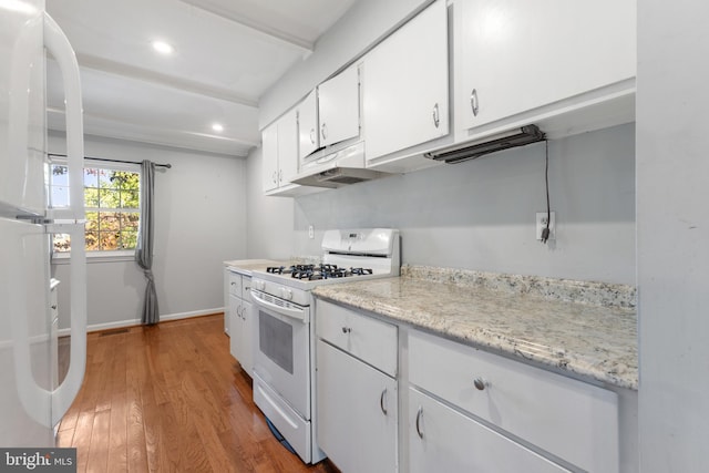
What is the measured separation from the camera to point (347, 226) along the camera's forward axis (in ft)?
7.95

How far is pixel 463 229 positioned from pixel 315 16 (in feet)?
5.26

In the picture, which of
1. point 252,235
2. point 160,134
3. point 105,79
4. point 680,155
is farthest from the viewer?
point 252,235

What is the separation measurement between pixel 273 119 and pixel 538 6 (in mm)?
2203

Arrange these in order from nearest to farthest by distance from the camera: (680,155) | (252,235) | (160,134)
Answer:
(680,155) < (160,134) < (252,235)

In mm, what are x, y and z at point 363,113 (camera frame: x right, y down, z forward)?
(54, -700, 1742)

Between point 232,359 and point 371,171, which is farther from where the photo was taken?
point 232,359

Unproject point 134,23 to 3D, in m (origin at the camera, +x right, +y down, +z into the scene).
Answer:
(-1.39, -1.34, 1.93)

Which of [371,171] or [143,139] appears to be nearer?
[371,171]

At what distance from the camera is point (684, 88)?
0.47 meters

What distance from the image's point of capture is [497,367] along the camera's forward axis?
2.68 feet

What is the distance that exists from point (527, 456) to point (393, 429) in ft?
1.71

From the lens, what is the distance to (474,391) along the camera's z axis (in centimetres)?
88

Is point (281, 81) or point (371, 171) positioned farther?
point (281, 81)

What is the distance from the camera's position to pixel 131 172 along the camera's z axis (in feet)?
13.5

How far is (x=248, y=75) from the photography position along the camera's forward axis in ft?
8.48

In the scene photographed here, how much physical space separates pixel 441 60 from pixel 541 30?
1.29 ft

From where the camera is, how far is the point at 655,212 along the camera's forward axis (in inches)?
19.6

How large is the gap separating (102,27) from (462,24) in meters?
2.23

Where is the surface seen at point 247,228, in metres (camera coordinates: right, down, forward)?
(-1.69, -0.12, 4.84)

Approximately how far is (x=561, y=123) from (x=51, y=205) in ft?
4.95

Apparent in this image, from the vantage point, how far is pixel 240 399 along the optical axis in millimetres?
2270

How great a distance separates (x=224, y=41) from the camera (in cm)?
214
